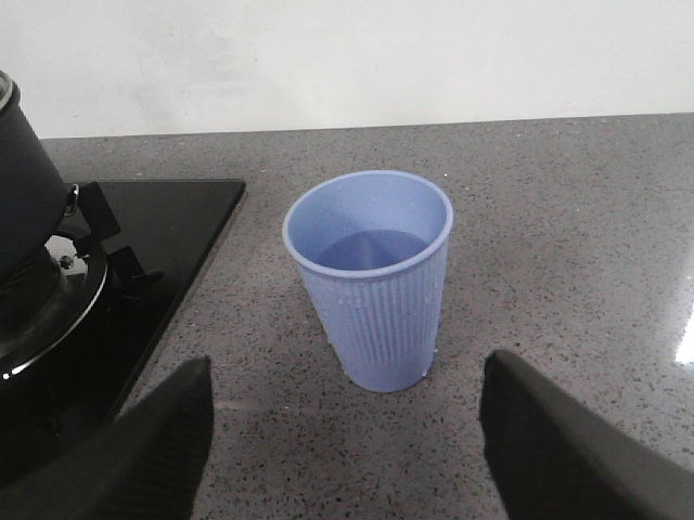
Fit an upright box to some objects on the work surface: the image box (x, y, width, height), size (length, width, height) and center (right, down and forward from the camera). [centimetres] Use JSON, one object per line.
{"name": "blue plastic cup", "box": [283, 170, 170, 222], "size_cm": [7.9, 7.8, 10.6], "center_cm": [1.7, 1.9, 29.3]}

